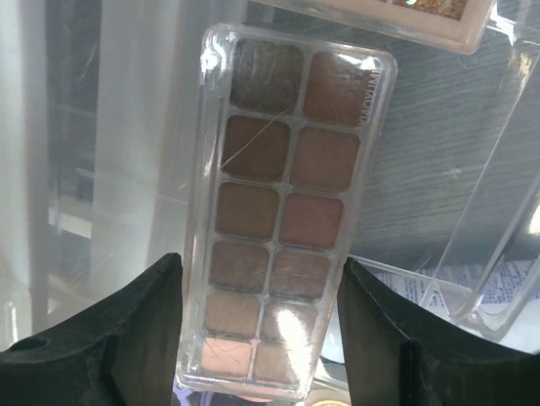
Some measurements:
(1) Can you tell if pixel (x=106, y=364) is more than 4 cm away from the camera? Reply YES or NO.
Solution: YES.
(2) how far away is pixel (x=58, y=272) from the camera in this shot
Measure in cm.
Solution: 18.5 cm.
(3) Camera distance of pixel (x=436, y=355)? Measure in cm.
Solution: 6.4 cm.
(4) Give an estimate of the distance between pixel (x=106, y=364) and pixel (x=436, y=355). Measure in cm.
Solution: 5.5 cm.
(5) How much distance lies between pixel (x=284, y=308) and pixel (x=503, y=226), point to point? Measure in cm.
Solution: 12.5 cm.
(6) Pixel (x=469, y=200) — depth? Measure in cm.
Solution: 20.5 cm.
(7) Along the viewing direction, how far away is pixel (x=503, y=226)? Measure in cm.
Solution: 20.5 cm.
